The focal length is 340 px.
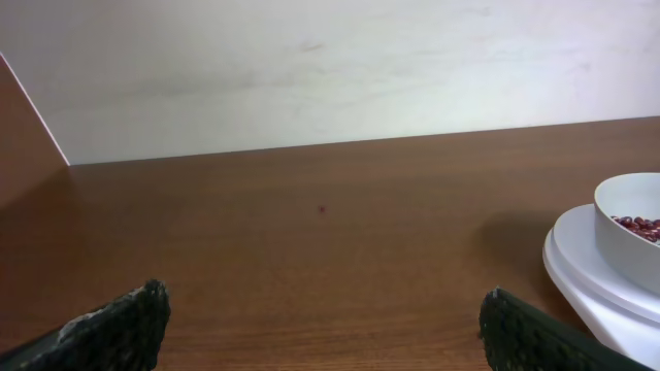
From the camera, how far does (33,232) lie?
0.45 metres

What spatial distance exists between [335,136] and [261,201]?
225mm

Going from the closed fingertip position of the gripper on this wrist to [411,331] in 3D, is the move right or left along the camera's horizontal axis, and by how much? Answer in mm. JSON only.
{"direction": "right", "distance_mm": 66}

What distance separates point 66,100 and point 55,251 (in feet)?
1.12

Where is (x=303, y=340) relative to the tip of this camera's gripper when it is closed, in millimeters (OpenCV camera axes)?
(-21, 92, 176)

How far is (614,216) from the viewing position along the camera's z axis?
292 mm

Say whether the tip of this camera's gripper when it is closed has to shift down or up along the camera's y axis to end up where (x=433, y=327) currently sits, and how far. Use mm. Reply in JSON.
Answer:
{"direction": "down", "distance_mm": 81}

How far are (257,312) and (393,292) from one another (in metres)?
0.12

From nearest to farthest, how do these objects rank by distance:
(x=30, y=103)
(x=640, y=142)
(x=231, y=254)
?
(x=231, y=254) < (x=640, y=142) < (x=30, y=103)

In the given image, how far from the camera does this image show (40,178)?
0.60 metres

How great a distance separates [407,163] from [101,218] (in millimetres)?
452

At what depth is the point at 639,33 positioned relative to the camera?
0.53 meters

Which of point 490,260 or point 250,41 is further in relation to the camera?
point 250,41

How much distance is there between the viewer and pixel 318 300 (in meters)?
0.30

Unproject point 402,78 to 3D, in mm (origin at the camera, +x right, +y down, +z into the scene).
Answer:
(123, -184, 573)

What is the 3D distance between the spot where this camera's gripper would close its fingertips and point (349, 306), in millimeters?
214

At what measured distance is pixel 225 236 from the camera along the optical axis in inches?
15.83

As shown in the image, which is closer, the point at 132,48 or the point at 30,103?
the point at 132,48

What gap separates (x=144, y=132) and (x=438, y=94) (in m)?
0.55

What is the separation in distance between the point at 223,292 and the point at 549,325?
0.997 ft

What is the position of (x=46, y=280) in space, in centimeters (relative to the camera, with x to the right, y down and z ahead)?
(-31.0, 10.4, 36.2)

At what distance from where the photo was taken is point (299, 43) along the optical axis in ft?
1.80

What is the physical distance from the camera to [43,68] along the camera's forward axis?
0.58m

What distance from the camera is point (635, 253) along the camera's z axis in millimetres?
229

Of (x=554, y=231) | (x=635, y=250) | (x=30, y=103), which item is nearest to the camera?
(x=635, y=250)

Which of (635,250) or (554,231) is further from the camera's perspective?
(554,231)

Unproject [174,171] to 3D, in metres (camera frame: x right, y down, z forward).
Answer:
(-0.271, -0.025, 0.579)
